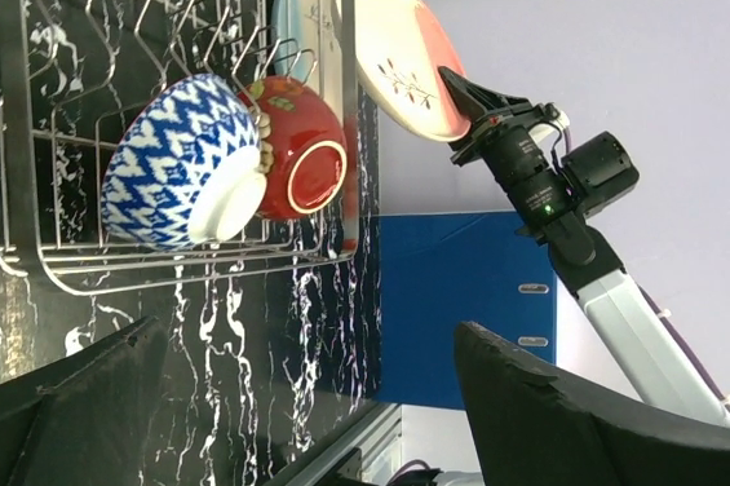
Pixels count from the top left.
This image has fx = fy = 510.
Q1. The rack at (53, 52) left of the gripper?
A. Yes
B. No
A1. A. Yes

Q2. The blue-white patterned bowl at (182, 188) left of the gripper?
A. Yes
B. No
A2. A. Yes

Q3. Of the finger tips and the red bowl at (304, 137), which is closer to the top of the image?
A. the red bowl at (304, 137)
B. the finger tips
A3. A. the red bowl at (304, 137)

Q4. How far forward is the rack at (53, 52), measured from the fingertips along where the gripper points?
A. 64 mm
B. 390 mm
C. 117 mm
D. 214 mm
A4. D. 214 mm

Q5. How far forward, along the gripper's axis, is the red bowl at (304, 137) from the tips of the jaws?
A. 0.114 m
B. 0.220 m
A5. B. 0.220 m

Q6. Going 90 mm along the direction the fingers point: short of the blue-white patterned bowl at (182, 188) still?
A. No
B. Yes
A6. B. Yes

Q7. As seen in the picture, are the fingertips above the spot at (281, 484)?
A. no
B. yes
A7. B. yes

